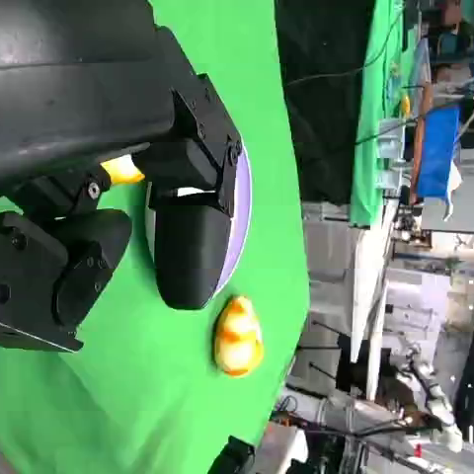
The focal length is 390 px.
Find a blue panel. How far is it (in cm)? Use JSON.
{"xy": [437, 147], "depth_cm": 103.8}
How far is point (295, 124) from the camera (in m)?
1.01
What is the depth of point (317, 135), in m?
1.01
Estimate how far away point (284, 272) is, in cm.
71.7
